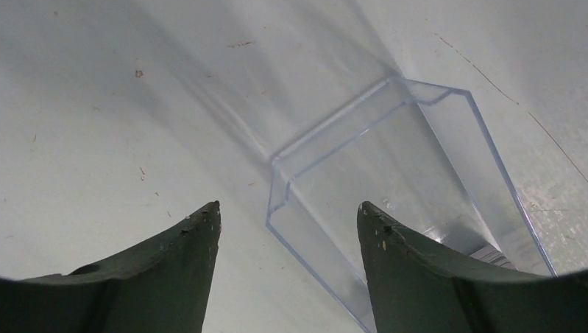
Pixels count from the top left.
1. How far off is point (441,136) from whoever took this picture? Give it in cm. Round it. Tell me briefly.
From where the picture was taken, point (441,136) is about 19 centimetres away.
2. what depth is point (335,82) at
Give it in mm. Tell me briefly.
The distance between the lens and point (335,82) is 174 millimetres.
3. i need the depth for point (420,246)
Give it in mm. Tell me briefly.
From where the picture was taken, point (420,246) is about 90 millimetres away.
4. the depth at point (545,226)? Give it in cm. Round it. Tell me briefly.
From the lens, point (545,226) is about 21 centimetres away.
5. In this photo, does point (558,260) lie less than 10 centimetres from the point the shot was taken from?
no
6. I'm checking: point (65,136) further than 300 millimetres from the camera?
no
